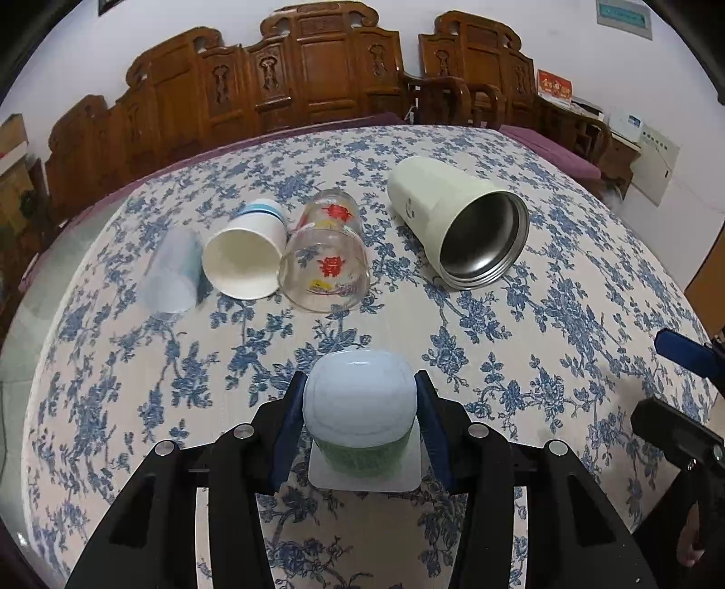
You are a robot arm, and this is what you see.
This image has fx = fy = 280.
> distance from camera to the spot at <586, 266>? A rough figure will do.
approximately 0.25 meters
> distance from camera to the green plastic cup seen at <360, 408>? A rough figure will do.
approximately 0.10 meters
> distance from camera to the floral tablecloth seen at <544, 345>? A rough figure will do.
approximately 0.19 meters
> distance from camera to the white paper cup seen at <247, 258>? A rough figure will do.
approximately 0.21 meters
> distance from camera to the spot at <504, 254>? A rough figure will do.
approximately 0.22 meters
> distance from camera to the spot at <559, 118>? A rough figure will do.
approximately 0.90 meters
